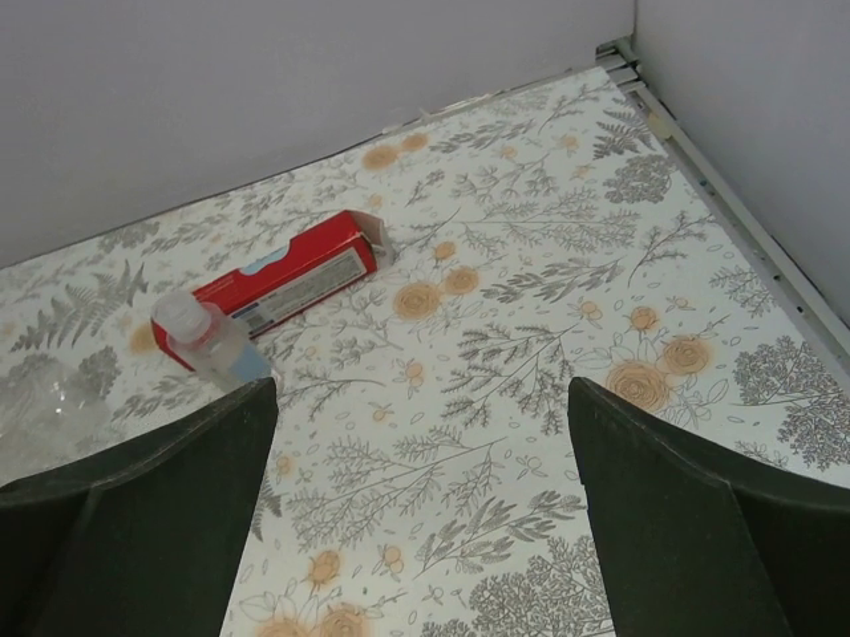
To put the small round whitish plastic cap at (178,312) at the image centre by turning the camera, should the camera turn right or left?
Left

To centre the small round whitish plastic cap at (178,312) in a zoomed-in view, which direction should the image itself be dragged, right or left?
Right

